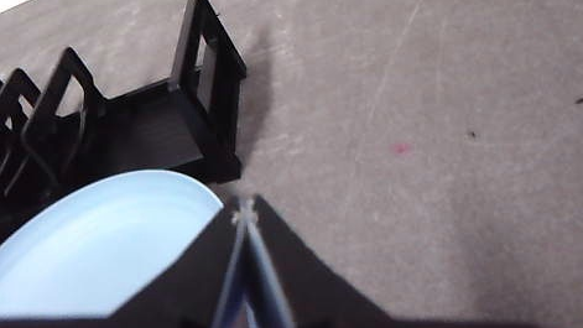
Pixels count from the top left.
> Which way, and how far, should the hand shift sideways to be centered on the blue plate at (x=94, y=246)?
left: 89 mm
> For the gripper to line up with the blue plate, what vertical move in the tool frame is needed?
down: 128 mm
> how far is the hand from the black rack at (x=4, y=156) at the finger tips
323 mm
